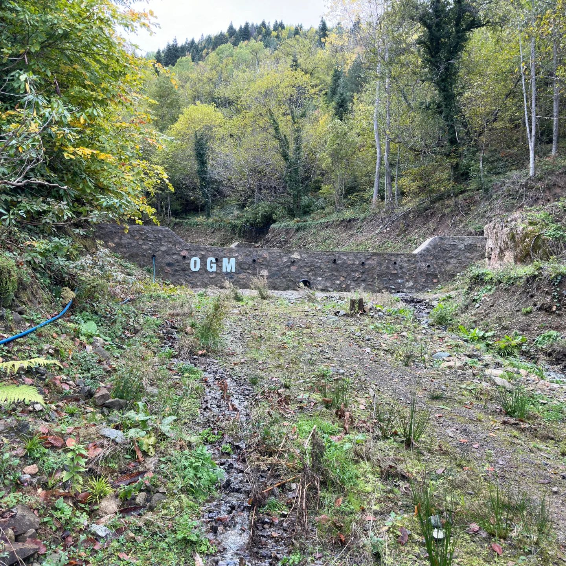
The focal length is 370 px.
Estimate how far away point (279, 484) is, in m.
2.44
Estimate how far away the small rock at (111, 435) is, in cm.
255.3
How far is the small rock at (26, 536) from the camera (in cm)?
173.1
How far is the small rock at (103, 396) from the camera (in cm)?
301.0
